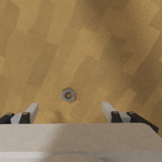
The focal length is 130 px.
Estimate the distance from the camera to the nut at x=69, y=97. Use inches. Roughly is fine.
Approximately 8 in.
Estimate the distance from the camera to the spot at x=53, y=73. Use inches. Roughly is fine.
Approximately 8 in.
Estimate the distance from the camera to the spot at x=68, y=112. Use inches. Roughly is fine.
Approximately 9 in.
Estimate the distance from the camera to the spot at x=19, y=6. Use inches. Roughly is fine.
Approximately 7 in.
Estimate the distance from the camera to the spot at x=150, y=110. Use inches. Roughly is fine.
Approximately 9 in.
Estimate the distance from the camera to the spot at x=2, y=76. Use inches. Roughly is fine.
Approximately 7 in.
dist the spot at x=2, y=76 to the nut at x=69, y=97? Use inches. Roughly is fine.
Approximately 4 in.
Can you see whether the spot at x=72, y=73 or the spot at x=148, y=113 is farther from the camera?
The spot at x=148, y=113.
